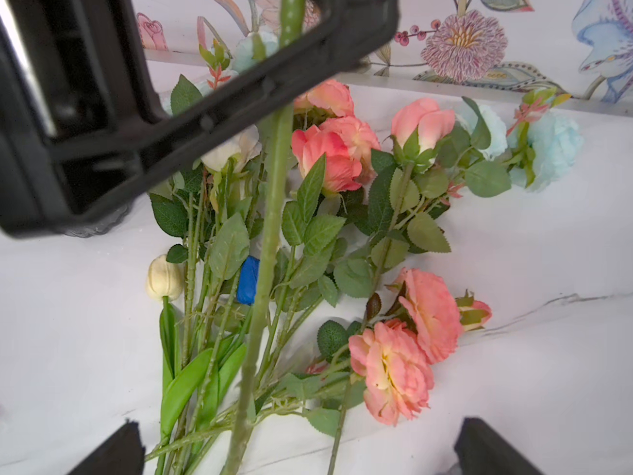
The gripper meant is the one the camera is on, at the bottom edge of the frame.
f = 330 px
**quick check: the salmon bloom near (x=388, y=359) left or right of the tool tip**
Right.

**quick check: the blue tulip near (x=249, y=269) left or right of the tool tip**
Left.

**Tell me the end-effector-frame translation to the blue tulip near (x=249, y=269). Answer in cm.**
Left: 5.0 centimetres, down: 5.8 centimetres, forward: 21.3 centimetres.

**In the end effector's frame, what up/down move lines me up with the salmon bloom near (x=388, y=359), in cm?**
Down: 8.1 centimetres.

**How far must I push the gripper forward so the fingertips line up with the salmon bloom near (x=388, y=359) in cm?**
12.5 centimetres.

